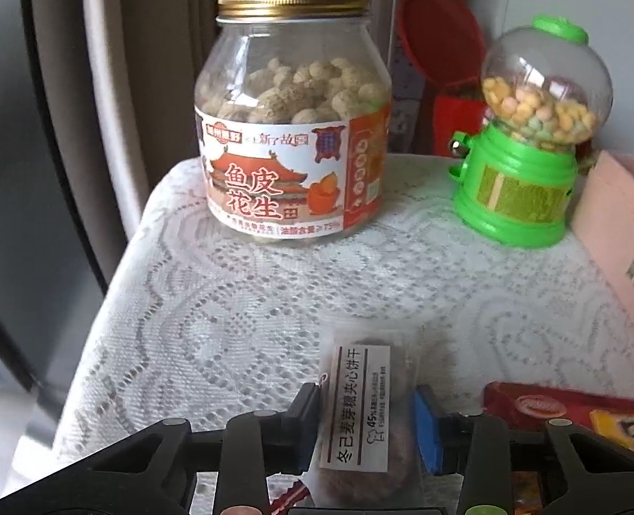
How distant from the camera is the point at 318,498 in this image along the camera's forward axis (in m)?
0.119

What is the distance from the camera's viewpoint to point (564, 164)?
0.739 feet

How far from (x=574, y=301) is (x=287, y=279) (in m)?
0.166

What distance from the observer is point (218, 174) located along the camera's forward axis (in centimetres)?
23.1

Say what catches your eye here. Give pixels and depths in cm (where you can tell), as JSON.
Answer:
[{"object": "clear biscuit packet", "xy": [363, 422]}, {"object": "lace-covered table", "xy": [229, 307]}, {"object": "peanut jar", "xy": [291, 123], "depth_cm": 20.2}, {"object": "green candy dispenser", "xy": [529, 140], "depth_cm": 22.6}, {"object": "red packet", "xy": [573, 418]}]

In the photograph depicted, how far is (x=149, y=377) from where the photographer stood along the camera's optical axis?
17.2cm

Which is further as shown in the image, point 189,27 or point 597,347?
point 189,27

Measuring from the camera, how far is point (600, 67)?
192 mm

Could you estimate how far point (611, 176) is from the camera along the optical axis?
0.217m

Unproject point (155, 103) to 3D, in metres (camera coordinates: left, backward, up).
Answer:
(0.189, -0.432, 0.179)

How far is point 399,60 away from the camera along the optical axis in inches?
23.65

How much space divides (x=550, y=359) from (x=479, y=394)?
0.154 feet

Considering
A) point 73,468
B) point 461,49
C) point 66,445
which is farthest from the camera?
point 461,49

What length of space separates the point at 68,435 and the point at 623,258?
312 millimetres

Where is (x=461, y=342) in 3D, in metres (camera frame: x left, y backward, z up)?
(-0.069, -0.189, -0.040)

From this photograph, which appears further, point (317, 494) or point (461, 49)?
point (461, 49)

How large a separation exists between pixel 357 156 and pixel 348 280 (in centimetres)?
6.8

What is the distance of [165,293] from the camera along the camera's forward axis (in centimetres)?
21.4
